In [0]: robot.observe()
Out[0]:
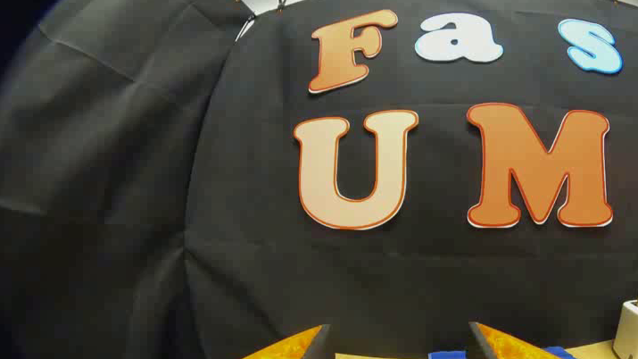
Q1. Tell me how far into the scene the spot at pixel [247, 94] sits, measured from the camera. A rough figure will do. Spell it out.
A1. Eighty-three centimetres

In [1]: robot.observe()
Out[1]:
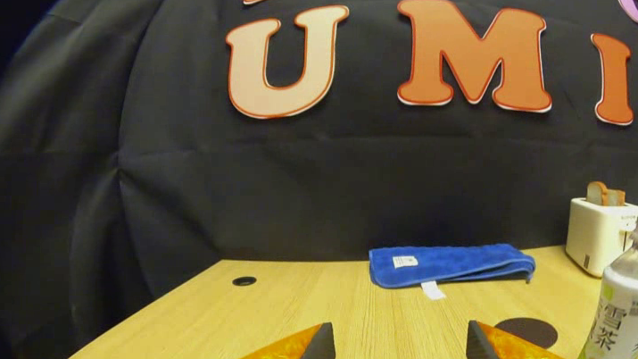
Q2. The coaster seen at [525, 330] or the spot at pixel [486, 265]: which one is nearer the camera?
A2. The coaster seen at [525, 330]

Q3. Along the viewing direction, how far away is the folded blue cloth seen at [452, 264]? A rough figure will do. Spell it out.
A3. Fifty-two centimetres

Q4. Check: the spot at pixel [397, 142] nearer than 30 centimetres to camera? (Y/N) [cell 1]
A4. N

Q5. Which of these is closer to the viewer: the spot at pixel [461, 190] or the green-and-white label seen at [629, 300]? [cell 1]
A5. The green-and-white label seen at [629, 300]

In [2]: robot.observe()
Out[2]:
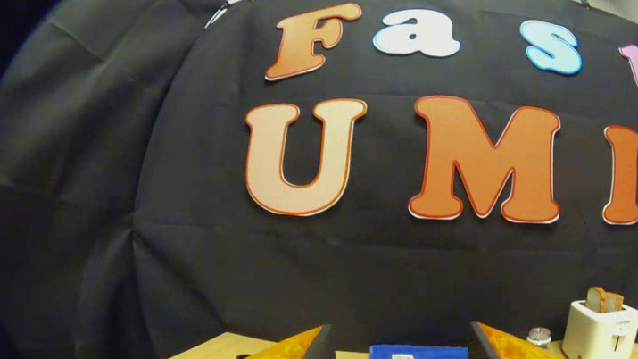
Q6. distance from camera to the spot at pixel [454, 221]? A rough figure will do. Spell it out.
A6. Fifty-seven centimetres

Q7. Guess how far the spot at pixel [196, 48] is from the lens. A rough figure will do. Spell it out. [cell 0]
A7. Eighty centimetres

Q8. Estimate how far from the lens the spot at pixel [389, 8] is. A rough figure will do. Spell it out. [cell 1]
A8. Fifty-seven centimetres

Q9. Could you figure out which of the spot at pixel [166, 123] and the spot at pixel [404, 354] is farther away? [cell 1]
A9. The spot at pixel [166, 123]

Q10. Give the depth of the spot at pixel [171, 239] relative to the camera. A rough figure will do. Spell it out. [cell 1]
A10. Seventy-one centimetres

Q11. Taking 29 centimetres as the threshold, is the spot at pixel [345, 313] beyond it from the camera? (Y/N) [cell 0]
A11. Y

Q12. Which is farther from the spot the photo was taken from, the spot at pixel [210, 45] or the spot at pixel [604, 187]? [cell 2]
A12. The spot at pixel [210, 45]

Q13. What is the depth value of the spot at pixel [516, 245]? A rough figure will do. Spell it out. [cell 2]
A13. Fifty centimetres

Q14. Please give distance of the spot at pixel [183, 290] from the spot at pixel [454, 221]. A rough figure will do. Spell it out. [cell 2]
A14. Seventy-four centimetres

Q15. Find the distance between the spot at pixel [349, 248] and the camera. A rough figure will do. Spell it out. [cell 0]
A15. Sixty-five centimetres

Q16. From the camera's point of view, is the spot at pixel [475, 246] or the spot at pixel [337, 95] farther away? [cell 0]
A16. The spot at pixel [337, 95]

